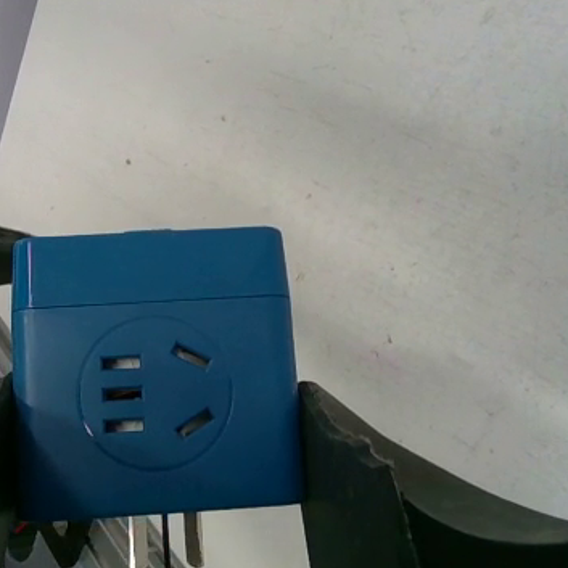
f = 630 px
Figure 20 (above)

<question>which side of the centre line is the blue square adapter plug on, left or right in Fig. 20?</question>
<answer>Left</answer>
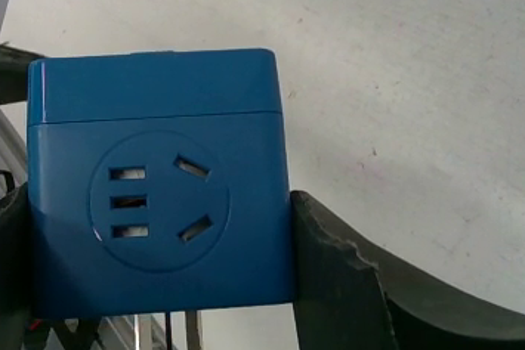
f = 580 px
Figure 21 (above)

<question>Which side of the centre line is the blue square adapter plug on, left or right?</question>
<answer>Left</answer>
